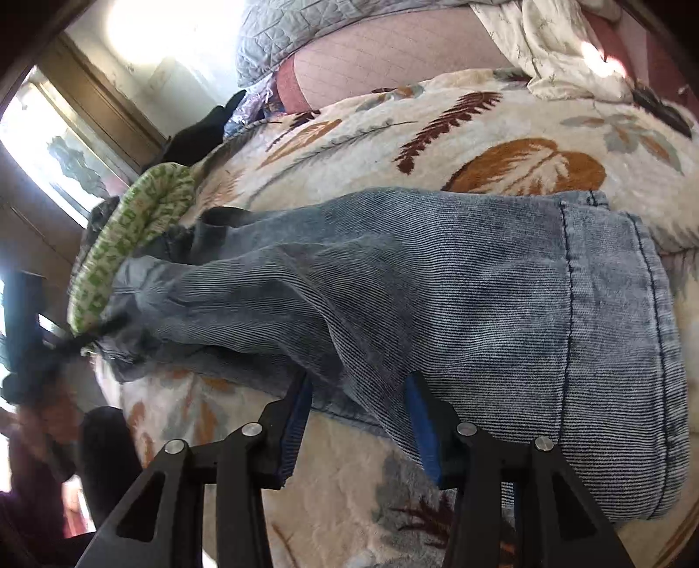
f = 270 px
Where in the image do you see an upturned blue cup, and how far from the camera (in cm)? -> I can't tell, because I don't see any upturned blue cup.
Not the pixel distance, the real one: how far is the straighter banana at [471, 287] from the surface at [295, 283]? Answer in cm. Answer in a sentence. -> I can't see the straighter banana here.
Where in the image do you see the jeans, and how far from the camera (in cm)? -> [459, 306], 12.5 cm
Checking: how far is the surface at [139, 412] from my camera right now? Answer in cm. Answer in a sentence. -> Seen from the camera, the surface at [139, 412] lies at a depth of 23.8 cm.
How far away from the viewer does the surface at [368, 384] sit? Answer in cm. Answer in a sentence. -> Looking through the camera, the surface at [368, 384] is about 11.7 cm away.
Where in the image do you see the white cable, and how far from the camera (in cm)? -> I don't see a white cable.
